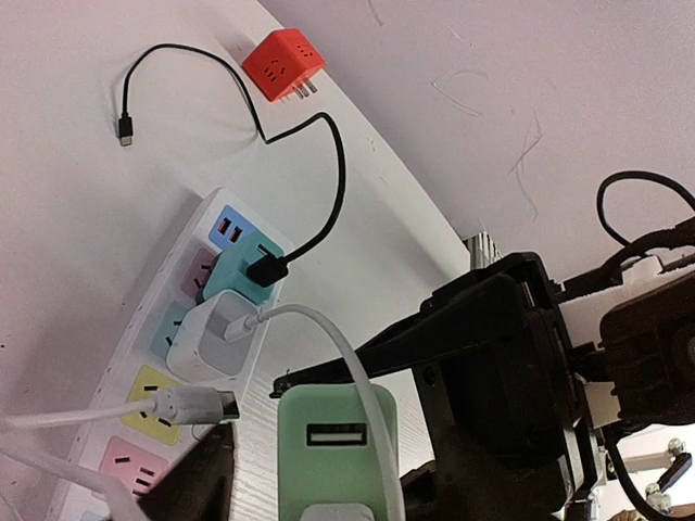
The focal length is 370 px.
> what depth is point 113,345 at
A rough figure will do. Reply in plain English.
About 19 cm.
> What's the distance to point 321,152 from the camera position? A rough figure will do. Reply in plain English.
42 cm.
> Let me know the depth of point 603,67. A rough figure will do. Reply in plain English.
Somewhere near 41 cm.
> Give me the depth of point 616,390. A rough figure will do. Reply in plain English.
I'd say 8 cm.
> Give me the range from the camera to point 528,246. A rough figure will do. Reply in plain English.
That's 68 cm.
